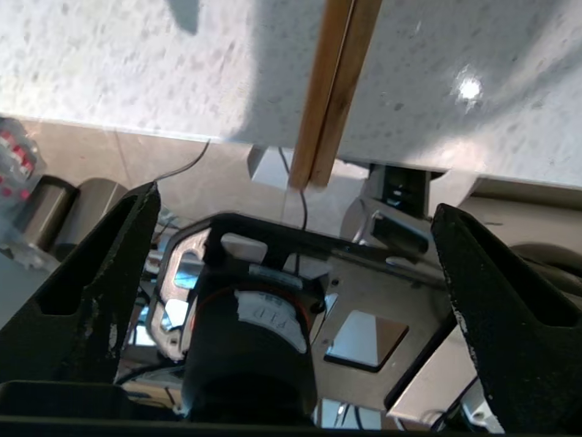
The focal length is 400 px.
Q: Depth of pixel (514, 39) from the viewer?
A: Roughly 153 millimeters
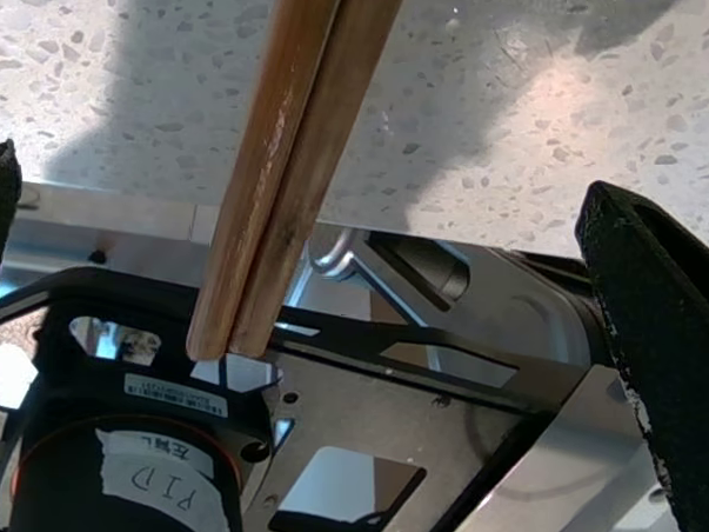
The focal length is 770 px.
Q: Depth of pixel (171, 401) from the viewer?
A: Roughly 281 millimeters
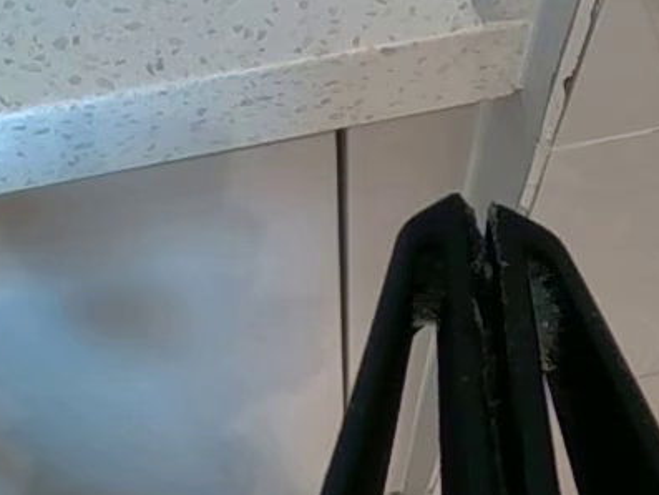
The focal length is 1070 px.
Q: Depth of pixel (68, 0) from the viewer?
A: Roughly 302 millimeters
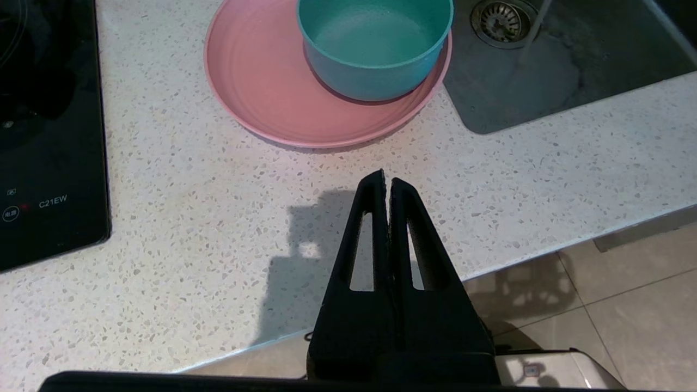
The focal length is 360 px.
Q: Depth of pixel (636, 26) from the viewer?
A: Roughly 296 millimeters
